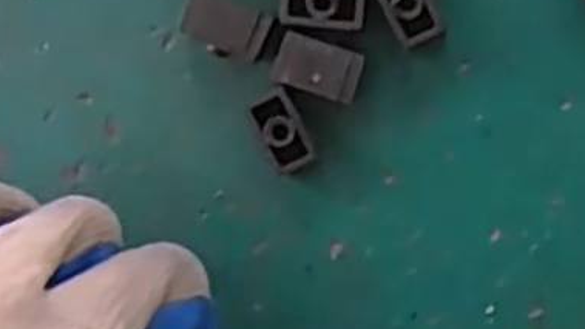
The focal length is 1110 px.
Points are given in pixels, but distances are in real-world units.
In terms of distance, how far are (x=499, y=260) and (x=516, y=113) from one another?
0.035m

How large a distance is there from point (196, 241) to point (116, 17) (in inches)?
2.16

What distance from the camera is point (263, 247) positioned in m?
0.262

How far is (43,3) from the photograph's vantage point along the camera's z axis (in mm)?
258

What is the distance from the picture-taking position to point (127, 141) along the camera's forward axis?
0.262m

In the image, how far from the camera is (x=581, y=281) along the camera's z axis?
0.255 meters

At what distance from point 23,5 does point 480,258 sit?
0.393 ft

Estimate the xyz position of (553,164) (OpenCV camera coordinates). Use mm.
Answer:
(60, 0, 252)

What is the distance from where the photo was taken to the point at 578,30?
24.6cm

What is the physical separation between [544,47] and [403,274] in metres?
0.062

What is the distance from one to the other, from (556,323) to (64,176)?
12.0 cm

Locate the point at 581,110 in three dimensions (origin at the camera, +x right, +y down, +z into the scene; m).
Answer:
(0.066, -0.012, 0.249)

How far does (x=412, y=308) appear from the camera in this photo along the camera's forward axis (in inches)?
10.26

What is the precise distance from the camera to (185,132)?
0.259 metres

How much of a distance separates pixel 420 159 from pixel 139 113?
0.066m

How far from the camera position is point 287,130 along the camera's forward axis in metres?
0.246

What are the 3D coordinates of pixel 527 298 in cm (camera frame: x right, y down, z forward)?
(5.5, 3.2, 25.7)

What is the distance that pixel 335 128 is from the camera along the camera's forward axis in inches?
10.01
